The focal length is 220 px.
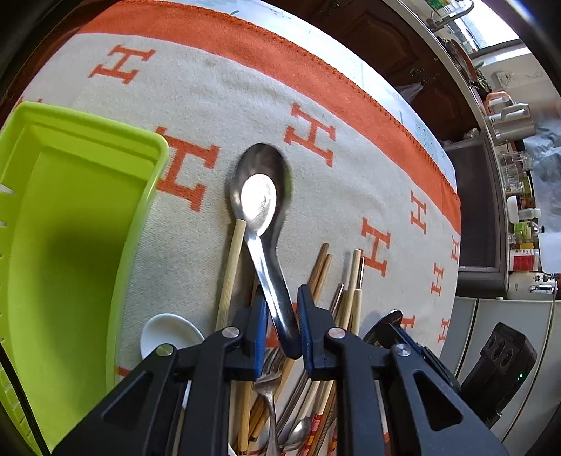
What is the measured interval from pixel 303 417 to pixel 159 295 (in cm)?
15.9

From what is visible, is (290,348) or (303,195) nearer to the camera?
(290,348)

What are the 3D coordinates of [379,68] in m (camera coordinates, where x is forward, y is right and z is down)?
(0.542, 0.368, -0.617)

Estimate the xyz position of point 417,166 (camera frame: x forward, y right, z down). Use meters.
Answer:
(0.244, 0.193, -0.099)

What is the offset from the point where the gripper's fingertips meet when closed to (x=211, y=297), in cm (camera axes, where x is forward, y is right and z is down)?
(-0.8, -4.0, 0.1)

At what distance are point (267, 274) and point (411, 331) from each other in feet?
0.73

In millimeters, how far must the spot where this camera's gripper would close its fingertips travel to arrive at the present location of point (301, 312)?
33

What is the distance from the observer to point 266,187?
0.459ft

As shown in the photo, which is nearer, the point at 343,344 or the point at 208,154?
the point at 343,344

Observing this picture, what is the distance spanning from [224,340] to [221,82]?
0.17 m

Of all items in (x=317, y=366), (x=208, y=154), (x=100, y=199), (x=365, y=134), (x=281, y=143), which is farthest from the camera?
(x=365, y=134)

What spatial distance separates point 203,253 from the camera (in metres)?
0.12

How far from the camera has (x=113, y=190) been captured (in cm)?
9.6

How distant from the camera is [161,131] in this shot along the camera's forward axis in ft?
0.36

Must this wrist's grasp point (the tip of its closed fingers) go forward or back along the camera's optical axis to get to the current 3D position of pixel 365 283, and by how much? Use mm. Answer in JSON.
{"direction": "forward", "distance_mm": 50}

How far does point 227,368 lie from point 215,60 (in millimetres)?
204

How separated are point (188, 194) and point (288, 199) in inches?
2.62

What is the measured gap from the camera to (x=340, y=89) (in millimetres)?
185

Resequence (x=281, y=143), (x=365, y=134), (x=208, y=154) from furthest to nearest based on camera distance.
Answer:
(x=365, y=134), (x=281, y=143), (x=208, y=154)

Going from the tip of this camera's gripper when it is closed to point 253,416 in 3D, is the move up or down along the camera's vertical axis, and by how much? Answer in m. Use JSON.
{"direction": "down", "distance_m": 0.103}

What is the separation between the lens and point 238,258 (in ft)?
0.43

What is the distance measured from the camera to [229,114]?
13.2cm

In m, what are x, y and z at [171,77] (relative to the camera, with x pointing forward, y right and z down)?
(0.111, -0.079, -0.118)

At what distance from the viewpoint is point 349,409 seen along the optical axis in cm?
4.2

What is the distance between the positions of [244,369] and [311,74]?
0.24 metres

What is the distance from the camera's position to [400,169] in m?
0.22

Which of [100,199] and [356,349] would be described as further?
[100,199]
